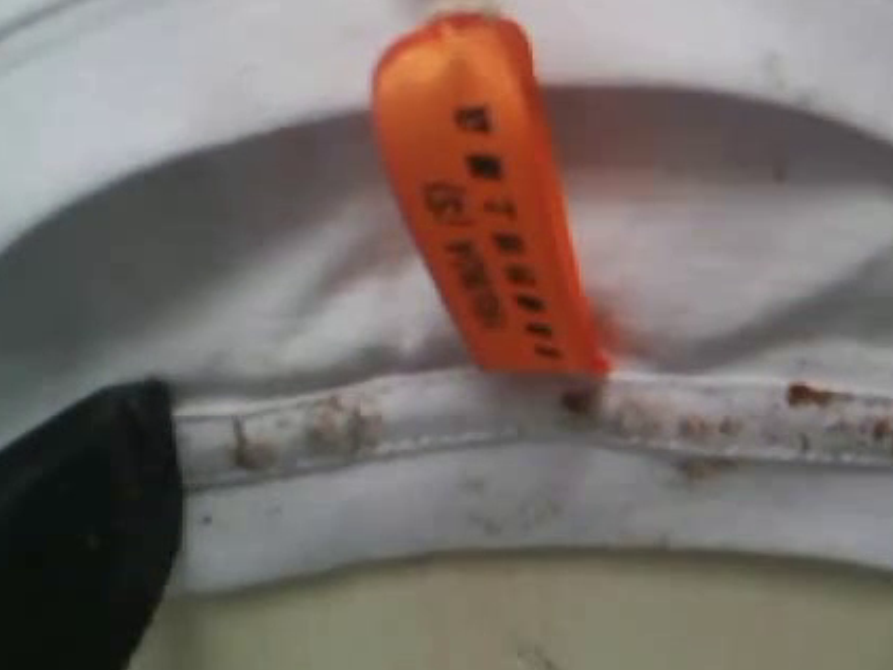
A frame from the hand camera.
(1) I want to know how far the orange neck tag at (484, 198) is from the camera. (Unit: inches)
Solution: 3.7
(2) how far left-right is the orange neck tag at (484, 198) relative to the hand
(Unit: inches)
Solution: 0.4 left
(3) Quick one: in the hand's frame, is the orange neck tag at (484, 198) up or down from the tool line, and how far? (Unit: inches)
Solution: 1.5 up
